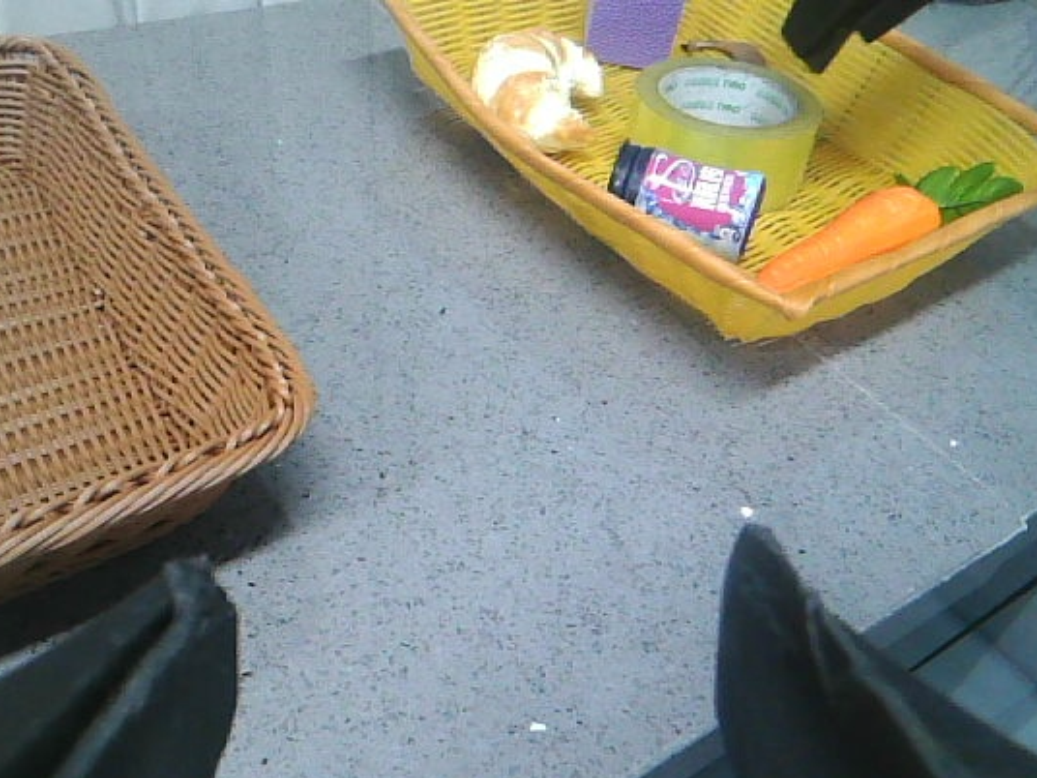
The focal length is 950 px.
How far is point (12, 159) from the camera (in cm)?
51.2
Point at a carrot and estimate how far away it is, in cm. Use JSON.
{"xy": [858, 233], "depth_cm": 49.3}
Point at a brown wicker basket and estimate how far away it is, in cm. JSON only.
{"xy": [16, 331], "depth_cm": 42.4}
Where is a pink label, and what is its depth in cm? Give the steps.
Pixel: (687, 192)
Edges: (642, 181), (754, 218)
Size in the image = √((754 - 642)² + (218 - 181)²) = 118 px
True size ≈ 6.1 cm
Depth = focal length × true size / size in the image = 950 × 6.1 / 118 = 49.1 cm
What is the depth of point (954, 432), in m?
0.45
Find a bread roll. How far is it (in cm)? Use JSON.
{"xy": [536, 89], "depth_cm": 55.7}
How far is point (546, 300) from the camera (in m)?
0.50
